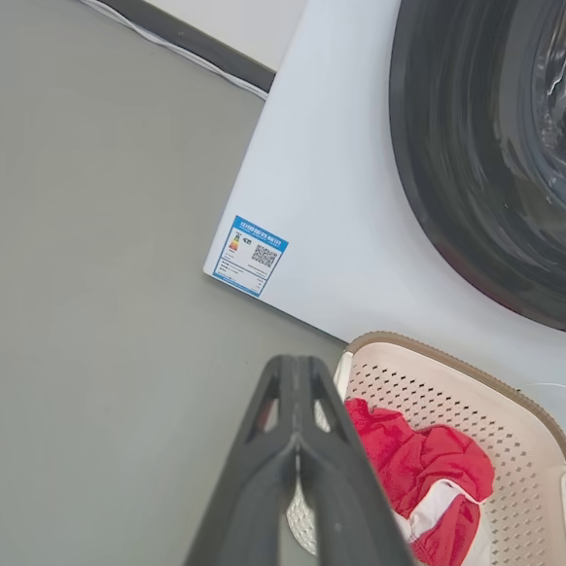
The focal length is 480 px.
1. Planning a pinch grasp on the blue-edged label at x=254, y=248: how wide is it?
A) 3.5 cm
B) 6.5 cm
B)
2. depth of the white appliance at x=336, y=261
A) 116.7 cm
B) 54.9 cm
B)
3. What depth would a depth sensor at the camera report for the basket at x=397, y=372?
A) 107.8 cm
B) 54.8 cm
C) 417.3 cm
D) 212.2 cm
B)
